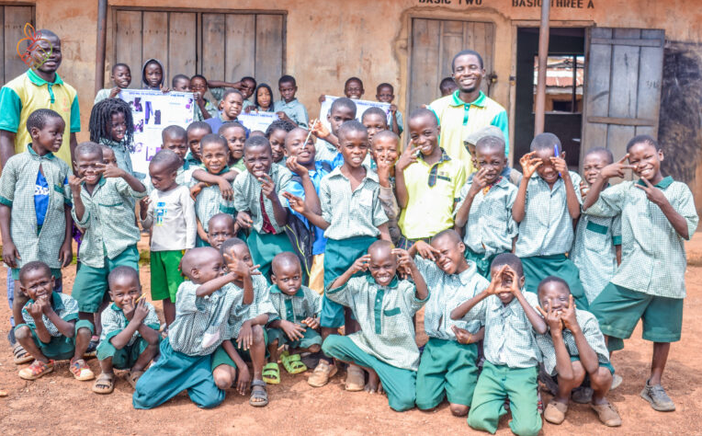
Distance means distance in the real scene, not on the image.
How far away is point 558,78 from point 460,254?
457 inches

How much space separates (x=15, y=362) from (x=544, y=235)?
10.1 ft

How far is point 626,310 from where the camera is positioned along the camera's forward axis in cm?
374

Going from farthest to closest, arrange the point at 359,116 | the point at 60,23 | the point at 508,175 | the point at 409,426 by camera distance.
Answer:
the point at 60,23 → the point at 359,116 → the point at 508,175 → the point at 409,426

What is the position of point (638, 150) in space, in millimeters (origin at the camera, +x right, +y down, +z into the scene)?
(1455, -342, 3641)

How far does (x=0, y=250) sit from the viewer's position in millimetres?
6571

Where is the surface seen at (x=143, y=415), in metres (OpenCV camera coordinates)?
(-1.01, 0.96, 3.51)

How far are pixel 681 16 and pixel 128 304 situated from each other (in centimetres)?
692

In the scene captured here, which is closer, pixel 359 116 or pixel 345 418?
pixel 345 418

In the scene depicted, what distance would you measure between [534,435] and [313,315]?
146cm

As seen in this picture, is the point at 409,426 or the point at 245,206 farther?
the point at 245,206

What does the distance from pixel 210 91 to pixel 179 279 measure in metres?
3.78

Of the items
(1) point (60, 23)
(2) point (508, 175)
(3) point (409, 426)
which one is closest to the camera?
(3) point (409, 426)

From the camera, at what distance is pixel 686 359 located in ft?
14.6

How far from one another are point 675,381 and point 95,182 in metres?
3.51

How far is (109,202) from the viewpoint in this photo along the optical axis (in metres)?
4.17

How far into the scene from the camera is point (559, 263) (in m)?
3.91

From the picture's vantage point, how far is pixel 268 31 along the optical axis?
7736 mm

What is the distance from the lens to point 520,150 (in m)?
12.8

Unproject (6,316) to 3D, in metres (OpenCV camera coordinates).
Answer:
(-2.41, 0.69, 5.03)

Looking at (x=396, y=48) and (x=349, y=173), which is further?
(x=396, y=48)

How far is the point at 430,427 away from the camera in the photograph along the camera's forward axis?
135 inches

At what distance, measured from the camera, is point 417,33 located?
784cm
